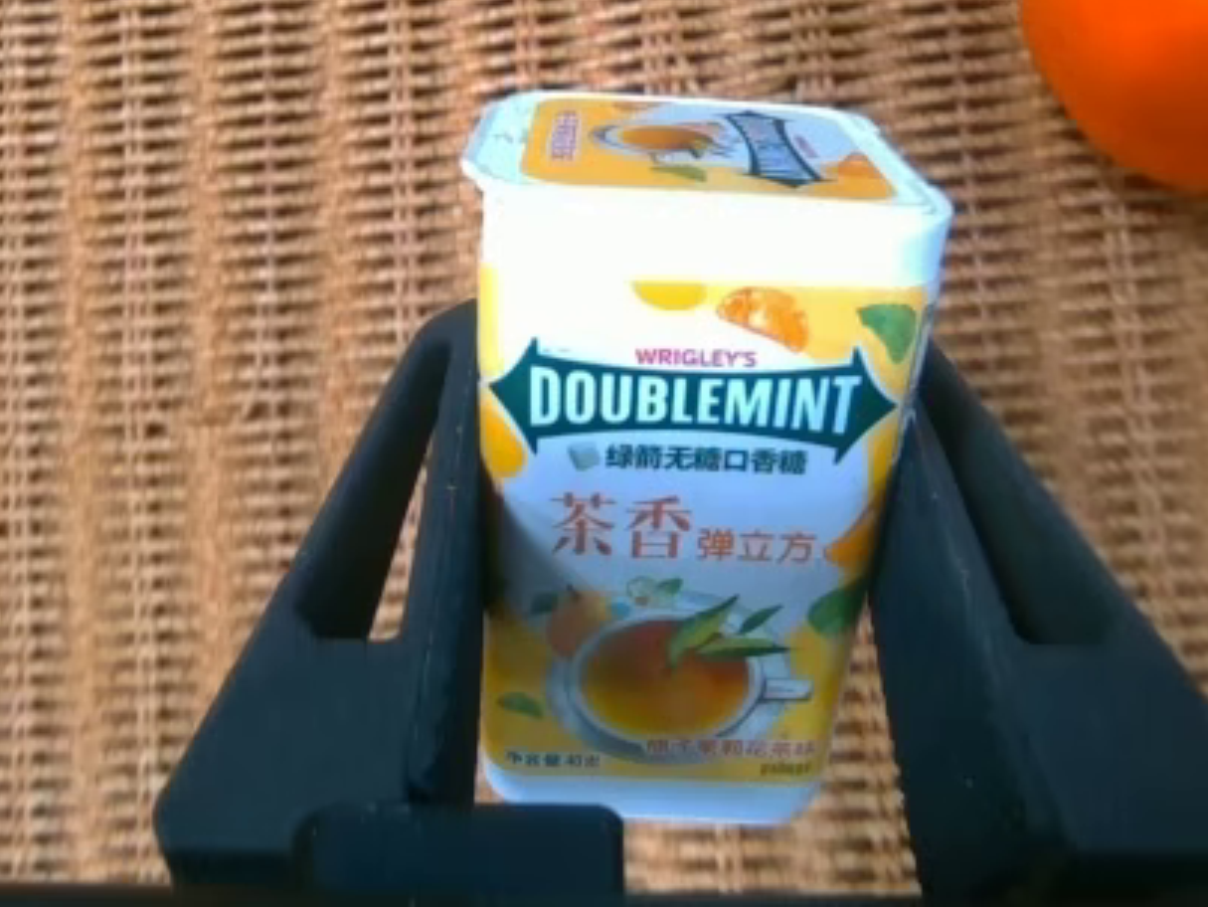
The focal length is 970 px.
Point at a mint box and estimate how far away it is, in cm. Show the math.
Position in the image: (699, 472)
Edge pixels: (482, 448), (890, 472)
Apparent size = sqrt((890 - 482)^2 + (472 - 448)^2) = 409 px
True size: about 4.6 cm
Distance from the camera = focal length * true size / apparent size = 970 * 4.6 / 409 = 10.9 cm
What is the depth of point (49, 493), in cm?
20.5
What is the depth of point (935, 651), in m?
0.101
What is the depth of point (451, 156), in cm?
20.5
